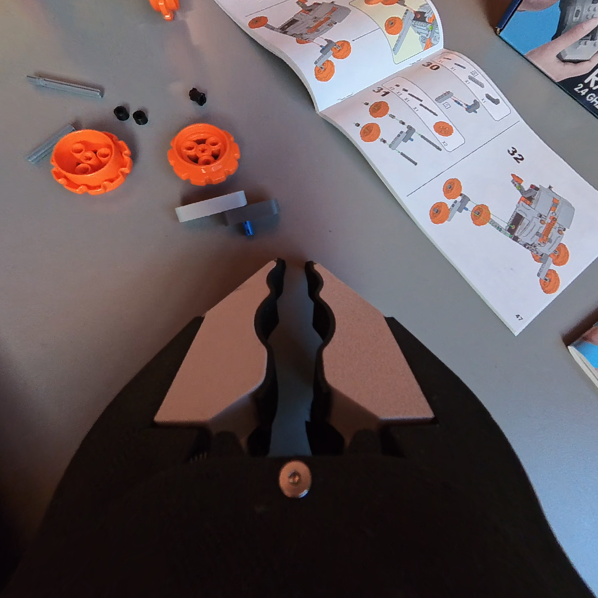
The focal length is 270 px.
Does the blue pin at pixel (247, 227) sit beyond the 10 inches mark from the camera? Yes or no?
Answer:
no
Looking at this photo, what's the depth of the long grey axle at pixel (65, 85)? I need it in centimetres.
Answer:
approximately 16.5 centimetres
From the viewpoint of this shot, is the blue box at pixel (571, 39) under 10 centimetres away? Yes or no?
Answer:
no
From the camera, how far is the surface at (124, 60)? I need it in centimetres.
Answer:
approximately 17.9 centimetres
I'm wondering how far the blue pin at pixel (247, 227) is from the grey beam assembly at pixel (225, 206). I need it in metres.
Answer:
approximately 0.016 metres
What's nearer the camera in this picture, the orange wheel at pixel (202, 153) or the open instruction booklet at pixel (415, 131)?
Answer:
the orange wheel
